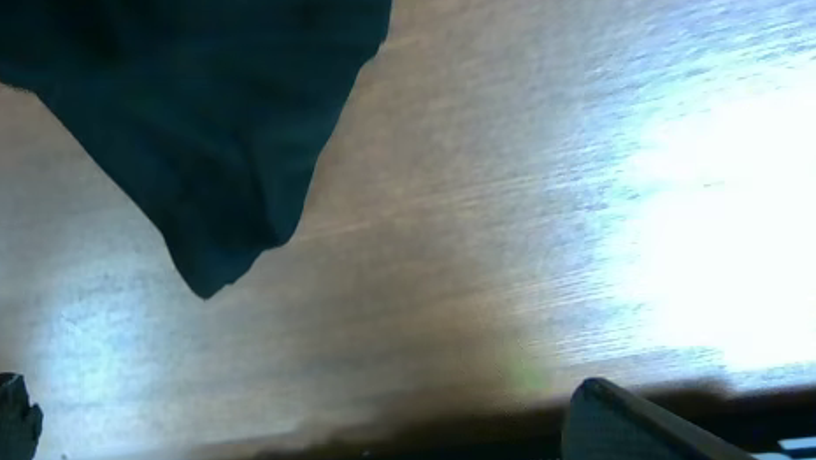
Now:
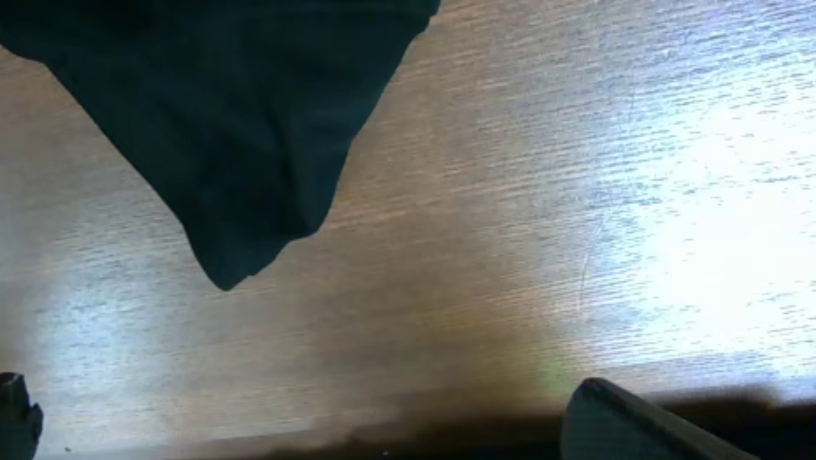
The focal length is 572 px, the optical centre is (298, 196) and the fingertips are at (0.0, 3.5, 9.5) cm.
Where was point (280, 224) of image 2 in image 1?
[253, 236]
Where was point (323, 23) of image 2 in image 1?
[282, 51]
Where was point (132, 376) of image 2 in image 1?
[123, 384]
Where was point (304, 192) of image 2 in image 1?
[273, 206]
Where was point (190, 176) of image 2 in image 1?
[169, 193]
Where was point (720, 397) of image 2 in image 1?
[677, 391]
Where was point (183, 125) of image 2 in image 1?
[161, 146]
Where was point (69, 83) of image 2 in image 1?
[57, 110]
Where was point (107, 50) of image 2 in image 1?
[90, 79]
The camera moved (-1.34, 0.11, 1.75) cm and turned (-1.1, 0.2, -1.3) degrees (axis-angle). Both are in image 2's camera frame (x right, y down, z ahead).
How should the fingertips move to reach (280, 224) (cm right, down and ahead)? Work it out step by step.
Match in image 1: (253, 236)
Lens distortion: small
Corrected for the turn = (253, 236) rotated by (1.1, -0.2, 1.3) degrees = (250, 224)
Disparity in x = 250 - 280 = -30 px
Pixels from centre = 250 - 298 = -48 px
Depth = (focal length · move right - pixels from centre · move ahead) / disparity = (572 · (-1.34) - (-48) · 1.75) / (-30) = (-766.48 - (-84)) / (-30) = -682.48 / (-30) = 22.7 cm
Right of the camera = (x - centre x) · depth / focal length = (280 - 298) · 22.7 / 572 = -0.7 cm
Down from the camera = (y - centre y) · depth / focal length = (224 - 196) · 22.7 / 572 = 1.1 cm
Offset = (right, down, depth) - fingertips = (-0.7, 1.1, 22.7) - (0.0, 3.5, 9.5) = (-0.7, -2.4, 13.2) cm
Would closing now pinch that exact spot? no
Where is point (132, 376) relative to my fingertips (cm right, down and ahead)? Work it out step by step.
Match in image 1: (123, 384)
Lens distortion: small
Corrected for the turn = (123, 384) rotated by (1.1, -0.2, 1.3) degrees = (118, 368)
Disparity in x = 118 - 132 = -14 px
Pixels from centre = 118 - 298 = -180 px
Depth = (focal length · move right - pixels from centre · move ahead) / disparity = (572 · (-1.34) - (-180) · 1.75) / (-14) = (-766.48 - (-315)) / (-14) = -451.48 / (-14) = 32.2 cm
Right of the camera = (x - centre x) · depth / focal length = (132 - 298) · 32.2 / 572 = -9.3 cm
Down from the camera = (y - centre y) · depth / focal length = (376 - 196) · 32.2 / 572 = 10.1 cm
Offset = (right, down, depth) - fingertips = (-9.3, 10.1, 32.2) - (0.0, 3.5, 9.5) = (-9.3, 6.6, 22.7) cm
Would closing now pinch that exact spot? no
